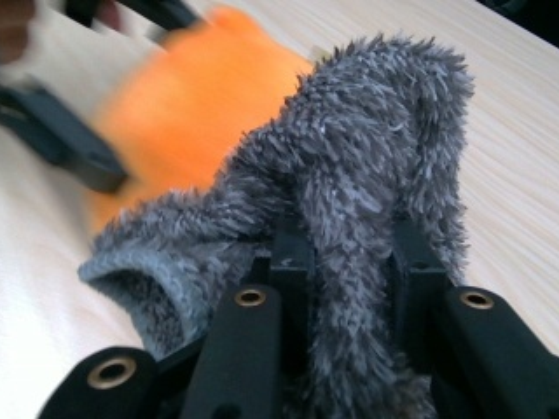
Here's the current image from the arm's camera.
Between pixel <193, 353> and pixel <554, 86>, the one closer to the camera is pixel <193, 353>.
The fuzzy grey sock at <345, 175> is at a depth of 0.084m.
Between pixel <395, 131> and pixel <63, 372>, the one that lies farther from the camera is pixel <63, 372>.
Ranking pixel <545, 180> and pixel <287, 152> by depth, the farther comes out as pixel <545, 180>.
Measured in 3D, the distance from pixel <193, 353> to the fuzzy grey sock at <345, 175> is 0.047m.
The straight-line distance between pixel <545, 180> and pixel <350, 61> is 0.265m.
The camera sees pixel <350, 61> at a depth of 0.088m.
